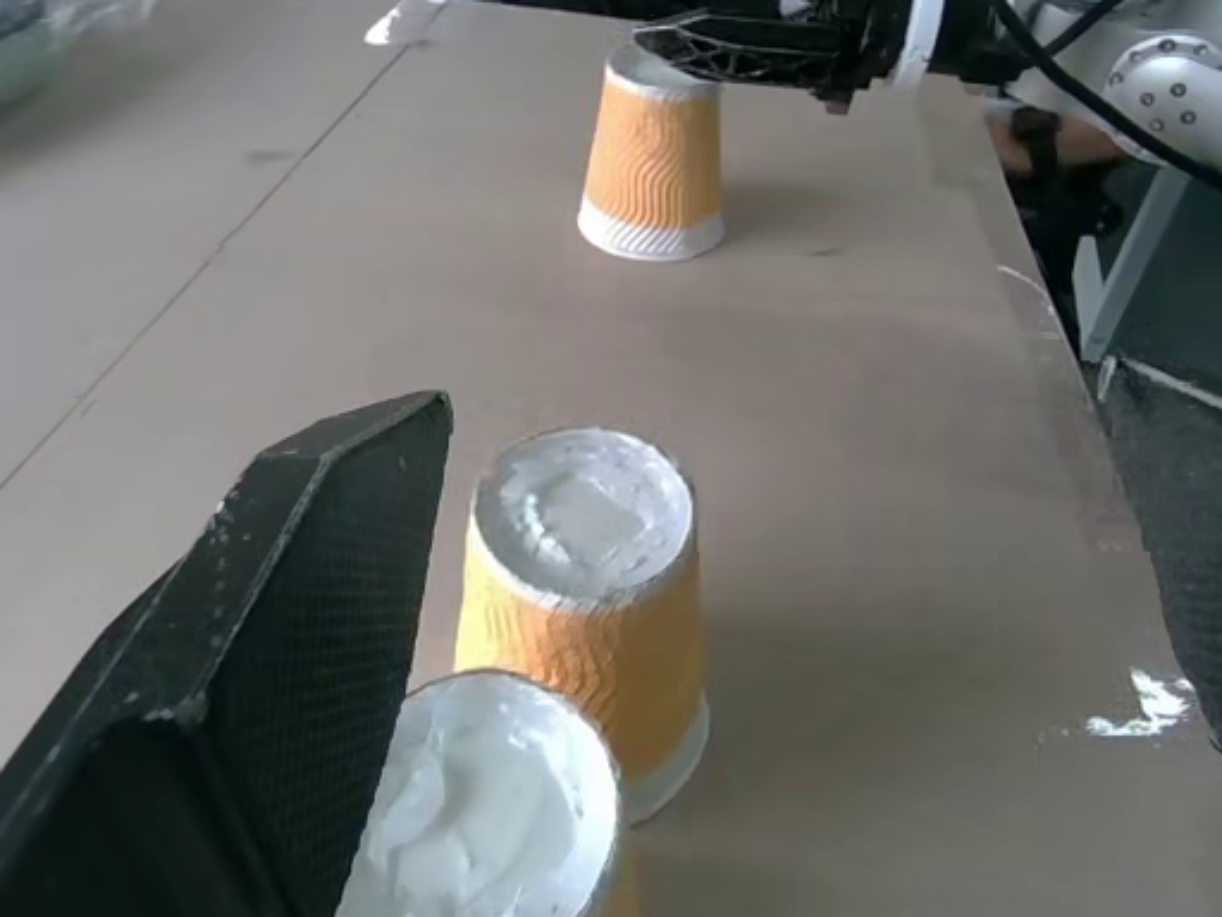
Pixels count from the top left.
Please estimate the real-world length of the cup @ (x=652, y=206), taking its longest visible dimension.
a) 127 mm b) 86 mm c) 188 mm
b
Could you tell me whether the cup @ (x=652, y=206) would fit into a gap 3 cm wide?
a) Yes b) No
b
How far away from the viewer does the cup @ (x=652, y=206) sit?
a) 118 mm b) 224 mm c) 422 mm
c
